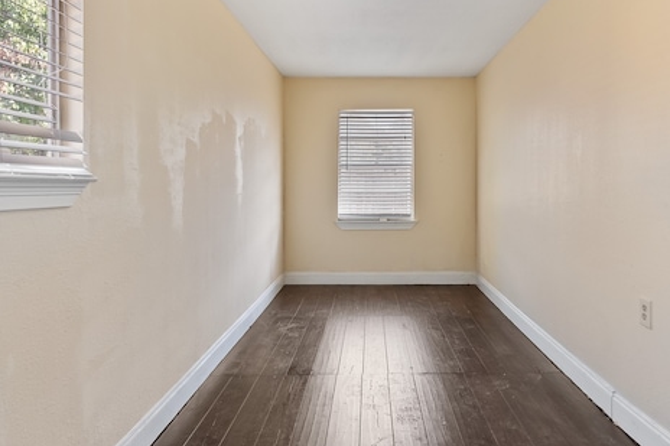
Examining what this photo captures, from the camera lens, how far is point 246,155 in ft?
10.7

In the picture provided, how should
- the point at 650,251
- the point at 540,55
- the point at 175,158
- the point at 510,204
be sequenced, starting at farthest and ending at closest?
the point at 510,204 > the point at 540,55 > the point at 175,158 > the point at 650,251

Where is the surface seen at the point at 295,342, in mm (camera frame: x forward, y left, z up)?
(2983, 260, -846)

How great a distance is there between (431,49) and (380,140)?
1274 mm

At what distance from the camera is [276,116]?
4.16m

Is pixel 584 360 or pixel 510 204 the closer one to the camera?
pixel 584 360

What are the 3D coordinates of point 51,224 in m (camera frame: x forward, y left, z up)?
(1.36, 0.87, 0.00)

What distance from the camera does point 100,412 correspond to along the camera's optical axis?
162 centimetres

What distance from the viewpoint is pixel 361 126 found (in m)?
4.44

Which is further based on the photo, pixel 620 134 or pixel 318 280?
pixel 318 280

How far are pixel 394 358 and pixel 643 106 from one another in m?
2.00

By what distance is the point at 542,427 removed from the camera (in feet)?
6.08

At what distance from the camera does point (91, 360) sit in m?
1.57

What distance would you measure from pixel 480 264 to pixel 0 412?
396 cm

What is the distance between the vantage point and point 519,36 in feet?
9.51

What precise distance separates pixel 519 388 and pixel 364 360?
3.10 feet

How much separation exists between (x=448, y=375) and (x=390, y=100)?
10.0ft

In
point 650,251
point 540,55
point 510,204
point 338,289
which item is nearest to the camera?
point 650,251

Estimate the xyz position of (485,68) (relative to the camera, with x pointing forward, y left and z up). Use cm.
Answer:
(382, -156, 159)

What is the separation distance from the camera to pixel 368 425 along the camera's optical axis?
1962 millimetres

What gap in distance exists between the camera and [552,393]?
214 centimetres

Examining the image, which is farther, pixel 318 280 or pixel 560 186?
pixel 318 280

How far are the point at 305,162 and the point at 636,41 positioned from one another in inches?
134
